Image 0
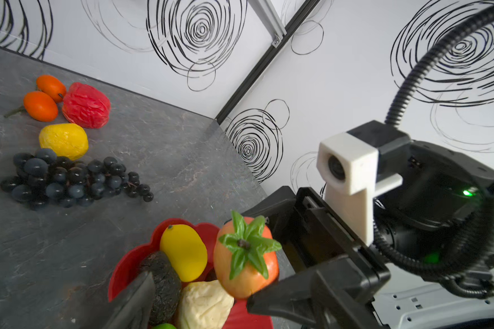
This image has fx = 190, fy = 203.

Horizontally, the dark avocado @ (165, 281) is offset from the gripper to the left.
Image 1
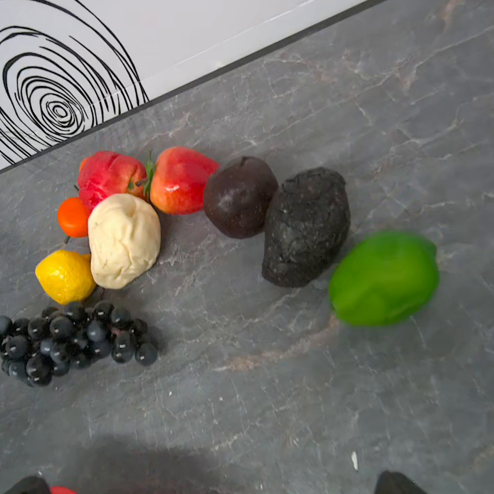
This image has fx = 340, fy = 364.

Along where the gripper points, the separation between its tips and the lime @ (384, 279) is 4.5 inches.
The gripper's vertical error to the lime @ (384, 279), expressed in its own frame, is 0.4 inches up.
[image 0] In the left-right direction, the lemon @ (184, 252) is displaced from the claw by 2.7 inches left.
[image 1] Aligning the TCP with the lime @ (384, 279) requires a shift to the right.
